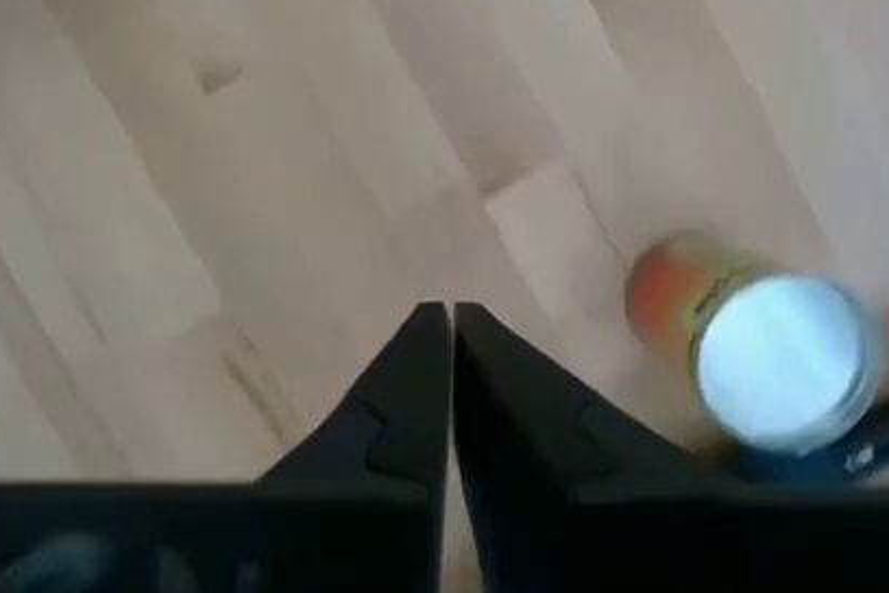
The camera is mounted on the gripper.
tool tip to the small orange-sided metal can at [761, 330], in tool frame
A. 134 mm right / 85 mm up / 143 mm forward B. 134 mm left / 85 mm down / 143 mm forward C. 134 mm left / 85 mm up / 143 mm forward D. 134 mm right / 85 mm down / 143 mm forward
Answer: D
